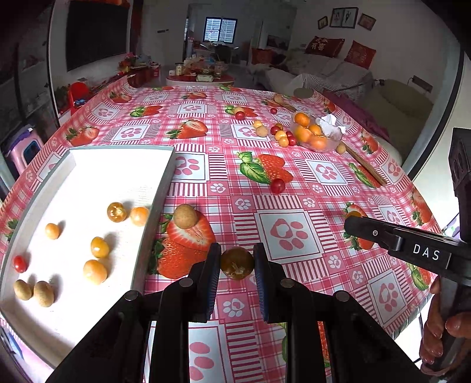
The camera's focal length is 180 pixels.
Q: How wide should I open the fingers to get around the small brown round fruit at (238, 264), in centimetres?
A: Roughly 2.2 cm.
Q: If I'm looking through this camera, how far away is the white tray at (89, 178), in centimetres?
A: 20.9 cm.
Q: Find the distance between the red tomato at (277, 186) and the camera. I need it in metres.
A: About 0.241 m from the camera.
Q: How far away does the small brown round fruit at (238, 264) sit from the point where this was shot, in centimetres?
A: It's roughly 11.1 cm from the lens.
